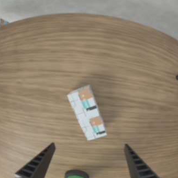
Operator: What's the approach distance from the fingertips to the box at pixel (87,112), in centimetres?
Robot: 9.6 cm
